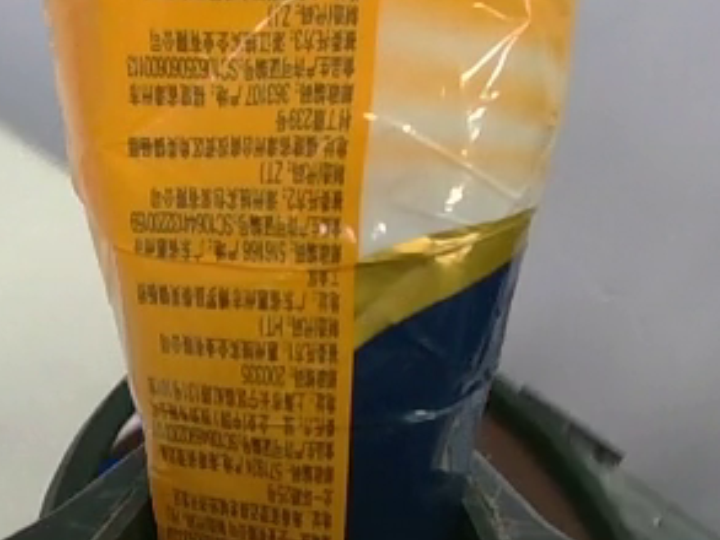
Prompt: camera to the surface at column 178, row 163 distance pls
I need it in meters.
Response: 0.09

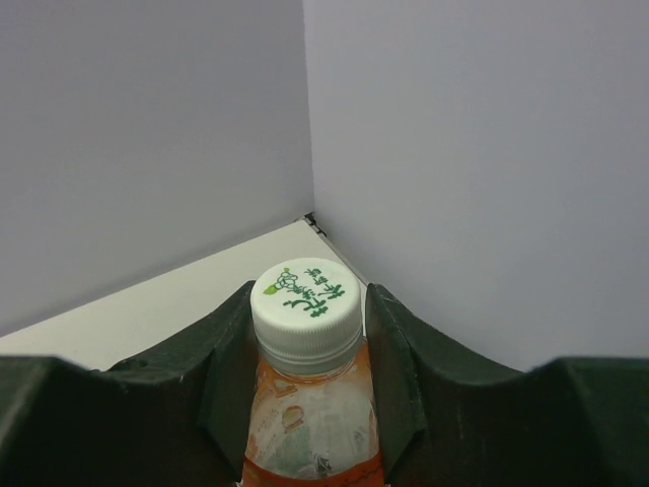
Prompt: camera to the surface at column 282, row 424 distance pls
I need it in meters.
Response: 0.11

